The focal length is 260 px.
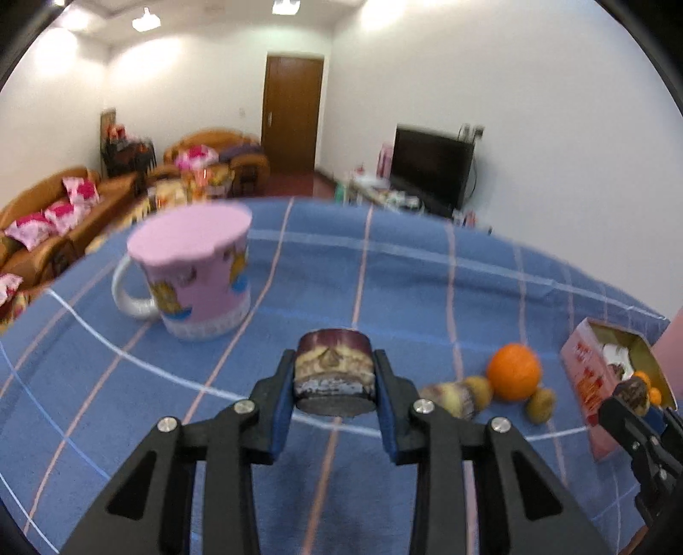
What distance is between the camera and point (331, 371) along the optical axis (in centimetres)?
9.2

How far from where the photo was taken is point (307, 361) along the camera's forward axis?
9.9 cm

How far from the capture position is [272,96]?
3078 mm

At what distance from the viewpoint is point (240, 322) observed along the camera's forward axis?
0.681 feet

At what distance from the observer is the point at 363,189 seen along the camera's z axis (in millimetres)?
1900

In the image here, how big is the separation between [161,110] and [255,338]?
14.148ft

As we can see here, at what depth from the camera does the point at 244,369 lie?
0.169 meters

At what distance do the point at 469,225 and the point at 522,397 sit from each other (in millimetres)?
1349

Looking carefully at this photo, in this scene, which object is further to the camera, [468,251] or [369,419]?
[468,251]

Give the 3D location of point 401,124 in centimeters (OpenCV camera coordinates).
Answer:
(58.9, -145.6, 188.0)

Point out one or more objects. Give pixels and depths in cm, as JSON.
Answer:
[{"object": "cut taro chunk", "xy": [334, 369], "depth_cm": 9.3}, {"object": "counter", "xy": [384, 273], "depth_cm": 25.3}]

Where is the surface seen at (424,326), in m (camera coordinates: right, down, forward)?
(0.079, 0.031, 0.220)

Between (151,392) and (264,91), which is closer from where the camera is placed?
(151,392)

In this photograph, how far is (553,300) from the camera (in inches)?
8.92

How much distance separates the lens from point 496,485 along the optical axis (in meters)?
0.044

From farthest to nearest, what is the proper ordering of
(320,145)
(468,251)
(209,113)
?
(320,145), (209,113), (468,251)

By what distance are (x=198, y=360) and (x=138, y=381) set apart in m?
0.052

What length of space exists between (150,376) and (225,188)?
1815 millimetres
